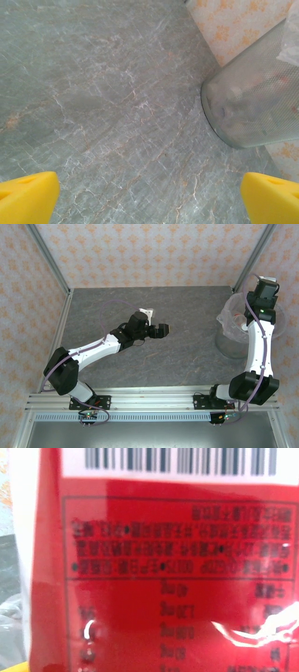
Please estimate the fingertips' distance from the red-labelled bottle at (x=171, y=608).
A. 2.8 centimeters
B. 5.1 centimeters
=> B. 5.1 centimeters
